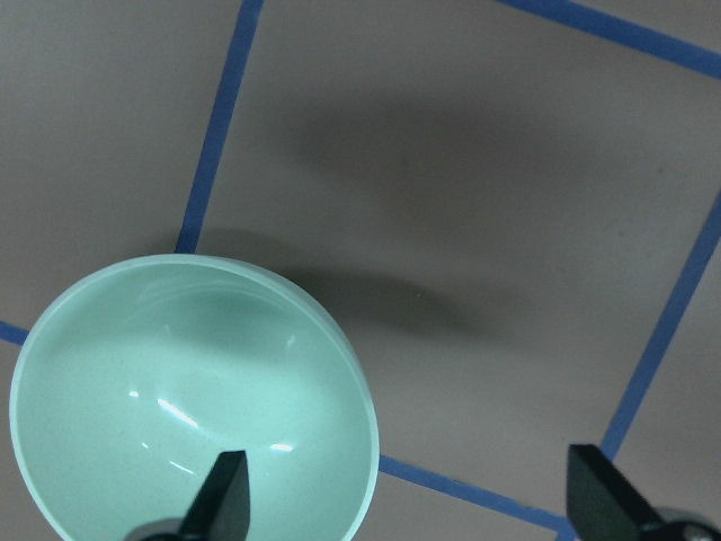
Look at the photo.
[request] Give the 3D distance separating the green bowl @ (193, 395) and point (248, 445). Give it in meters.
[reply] roughly 0.038 meters
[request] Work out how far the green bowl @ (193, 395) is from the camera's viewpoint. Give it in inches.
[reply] Maybe 10.3 inches.
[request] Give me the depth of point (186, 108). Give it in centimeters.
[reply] The camera is 24.6 centimeters from point (186, 108).
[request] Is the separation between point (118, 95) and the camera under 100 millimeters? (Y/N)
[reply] N.
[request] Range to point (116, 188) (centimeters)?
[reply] The depth is 25.6 centimeters.
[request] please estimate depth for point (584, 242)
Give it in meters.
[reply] Estimated at 0.245 meters.
